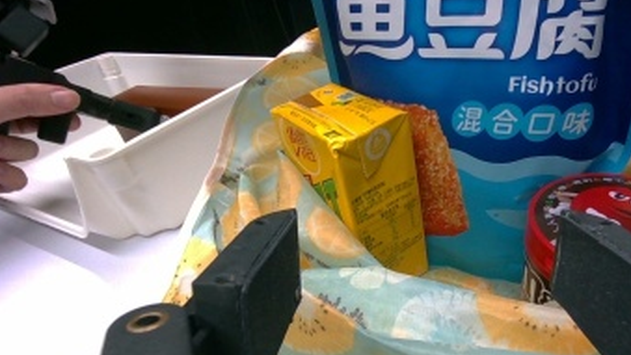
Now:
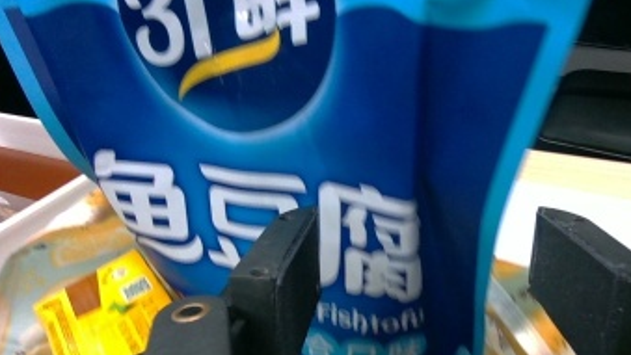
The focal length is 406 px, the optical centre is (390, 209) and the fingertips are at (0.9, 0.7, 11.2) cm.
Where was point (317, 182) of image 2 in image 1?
out of view
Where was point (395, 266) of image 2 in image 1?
[587, 21]
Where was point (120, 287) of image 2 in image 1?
[333, 96]
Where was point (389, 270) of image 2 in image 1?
[582, 26]
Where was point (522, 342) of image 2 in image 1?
out of view
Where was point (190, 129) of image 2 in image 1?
out of view
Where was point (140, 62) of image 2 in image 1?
out of view
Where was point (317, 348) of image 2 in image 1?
[503, 120]
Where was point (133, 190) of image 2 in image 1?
[364, 0]
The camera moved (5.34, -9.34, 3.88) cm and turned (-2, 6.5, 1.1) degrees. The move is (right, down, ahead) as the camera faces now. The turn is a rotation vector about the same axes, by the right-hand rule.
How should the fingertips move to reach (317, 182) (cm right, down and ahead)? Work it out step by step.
Match in image 1: out of view, so can't triangulate
Depth ≈ 11.8 cm
Right of the camera = (x − centre x) × depth / focal length = (317 − 390) × 11.8 / 406 = -2.1 cm
Down from the camera = (y − centre y) × depth / focal length = (182 − 209) × 11.8 / 406 = -0.8 cm
From the fingertips = (right, down, depth) − fingertips = (-2.1, -0.8, 11.8) − (0.9, 0.7, 11.2) = (-3.0, -1.5, 0.6) cm
Would the fingertips close on that exact spot? maybe
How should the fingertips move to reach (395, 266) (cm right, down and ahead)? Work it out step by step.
Match in image 1: (587, 21)
Lens distortion: small
With the camera's turn undone = (587, 21) rotated by (2, -6.5, -1.1) degrees = (532, 9)
Parallax in y = 9 − 266 = -257 px
Pixels from centre = 9 − 209 = -200 px
Depth = (focal length × move down − pixels from centre × move ahead) / parallax = (406 × (-9.34) − (-200) × 3.88) / (-257) = (-3792.04 − (-776)) / (-257) = -3016.04 / (-257) = 11.7 cm
Right of the camera = (x − centre x) × depth / focal length = (395 − 390) × 11.7 / 406 = 0.1 cm
Down from the camera = (y − centre y) × depth / focal length = (266 − 209) × 11.7 / 406 = 1.6 cm
From the fingertips = (right, down, depth) − fingertips = (0.1, 1.6, 11.7) − (0.9, 0.7, 11.2) = (-0.8, 0.9, 0.5) cm
Would the fingertips close on that exact spot? maybe
